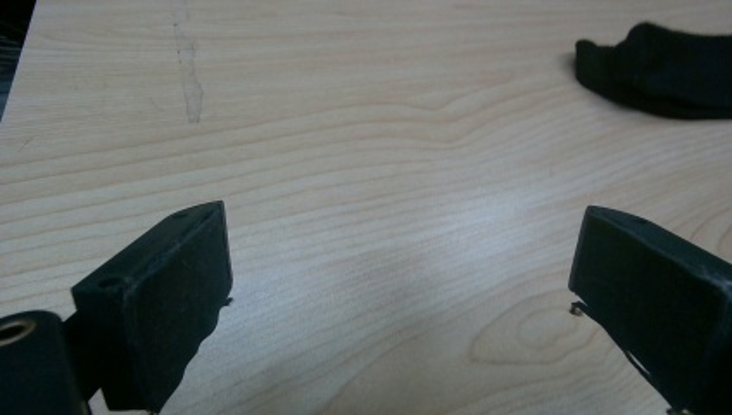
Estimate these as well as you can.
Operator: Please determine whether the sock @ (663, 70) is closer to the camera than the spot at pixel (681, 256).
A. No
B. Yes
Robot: A
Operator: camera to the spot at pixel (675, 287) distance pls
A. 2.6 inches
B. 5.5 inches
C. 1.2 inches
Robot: A
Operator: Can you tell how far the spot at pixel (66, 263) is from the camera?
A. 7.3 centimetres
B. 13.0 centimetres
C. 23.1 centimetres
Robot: B
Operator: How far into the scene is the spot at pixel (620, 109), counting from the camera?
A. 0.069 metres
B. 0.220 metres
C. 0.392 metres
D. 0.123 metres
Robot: B
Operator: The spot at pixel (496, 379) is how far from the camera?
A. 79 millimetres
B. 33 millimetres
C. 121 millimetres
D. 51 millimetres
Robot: C
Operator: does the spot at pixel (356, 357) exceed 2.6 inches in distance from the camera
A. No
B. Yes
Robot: B
